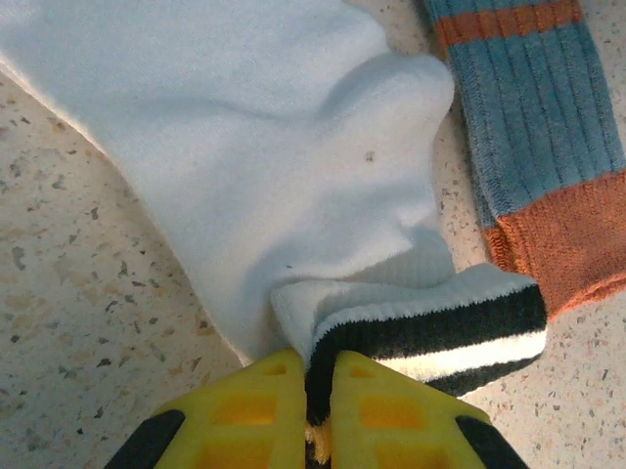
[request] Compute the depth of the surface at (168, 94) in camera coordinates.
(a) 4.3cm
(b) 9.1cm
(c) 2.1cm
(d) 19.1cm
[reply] (b)
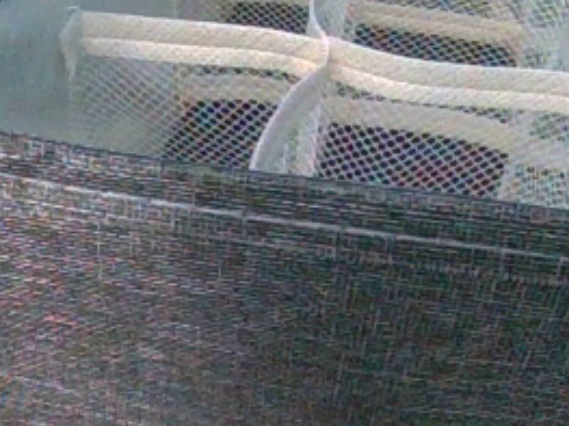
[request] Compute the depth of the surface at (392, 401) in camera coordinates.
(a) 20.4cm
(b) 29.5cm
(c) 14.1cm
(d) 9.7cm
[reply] (c)
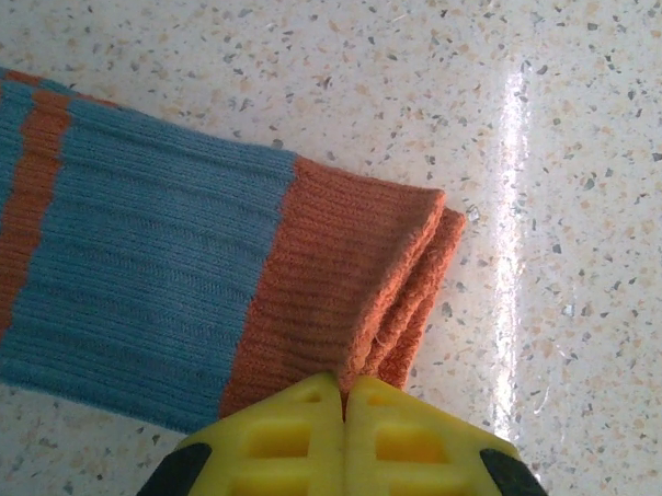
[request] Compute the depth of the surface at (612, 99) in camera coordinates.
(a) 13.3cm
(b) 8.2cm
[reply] (a)
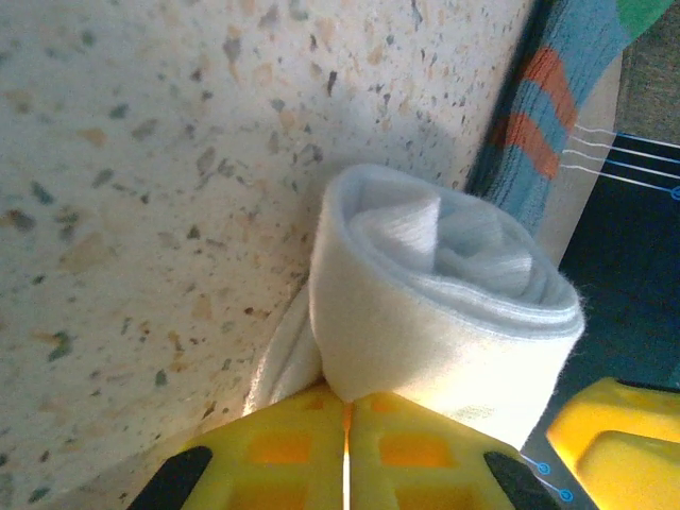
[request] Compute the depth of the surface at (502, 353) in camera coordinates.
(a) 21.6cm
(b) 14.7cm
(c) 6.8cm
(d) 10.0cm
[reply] (c)
